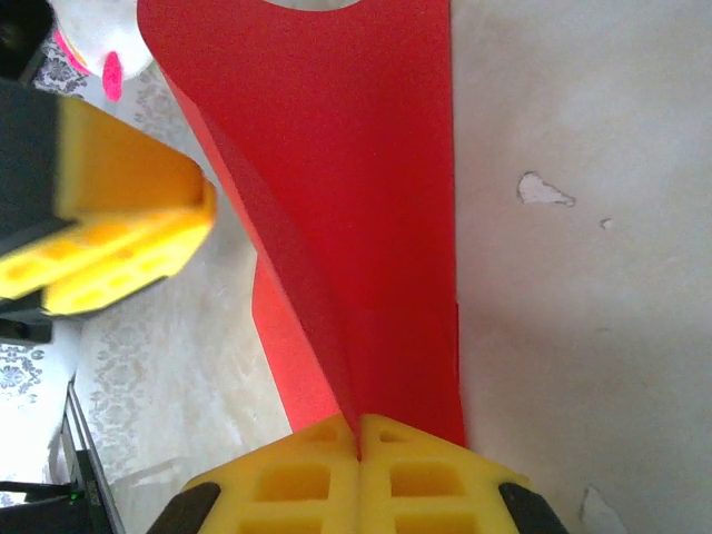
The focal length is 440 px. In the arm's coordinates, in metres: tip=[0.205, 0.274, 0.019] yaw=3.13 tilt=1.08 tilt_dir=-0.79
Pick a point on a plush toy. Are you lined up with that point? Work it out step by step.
Plush toy: pixel (97, 33)
Spot straight below the gripper: (401, 432)
Gap right in the picture: about -0.263 m
Gap up in the picture: about 0.260 m
Picture right, in the arm's axes = (cos(yaw), sin(yaw)) = (cos(3.13), sin(3.13)) = (-1.000, 0.012)
Picture up, in the arm's axes = (-sin(yaw), cos(yaw)) = (-0.012, -1.000)
Move = gap right * picture right + gap up * picture up = -0.263 * (-1.000, 0.012) + 0.260 * (-0.012, -1.000) = (0.260, -0.263) m
Goal = tip + move = (0.205, 0.274) + (0.260, -0.263) = (0.465, 0.011) m
Distance to move = sqrt(0.260^2 + (-0.263)^2) = 0.370 m
Lined up (within 0.02 m)? 0.370 >= 0.02, so no
